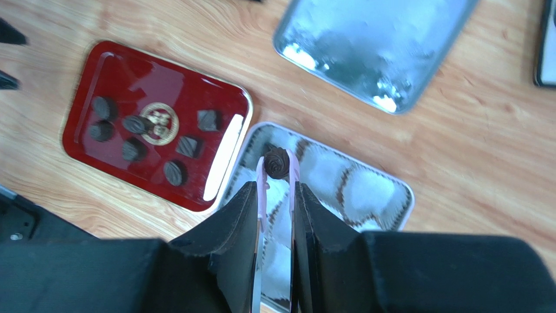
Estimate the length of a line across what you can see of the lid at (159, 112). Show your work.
Physical size: about 16.8 cm
Endpoints: (132, 184), (178, 63)
Size in the image = sqrt((178 - 132)^2 + (184 - 63)^2) = 129 px
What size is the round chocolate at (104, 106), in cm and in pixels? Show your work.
Physical size: about 2.9 cm
Endpoints: (104, 97), (104, 119)
Size in the image = 119 - 97 = 22 px
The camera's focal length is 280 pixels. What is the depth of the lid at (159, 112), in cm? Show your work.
Distance = focal length * physical size / size in the image = 280 * 16.8 / 129 = 36.5 cm
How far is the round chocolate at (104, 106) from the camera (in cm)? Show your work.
Distance = focal length * physical size / size in the image = 280 * 2.9 / 22 = 36.9 cm
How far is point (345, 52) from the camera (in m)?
0.336
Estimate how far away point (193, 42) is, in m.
0.365
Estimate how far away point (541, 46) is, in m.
0.299
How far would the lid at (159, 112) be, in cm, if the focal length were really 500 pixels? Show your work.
Distance = focal length * physical size / size in the image = 500 * 16.8 / 129 = 65.1 cm
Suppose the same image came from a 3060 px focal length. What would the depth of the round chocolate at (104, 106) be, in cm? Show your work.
Distance = focal length * physical size / size in the image = 3060 * 2.9 / 22 = 403.4 cm
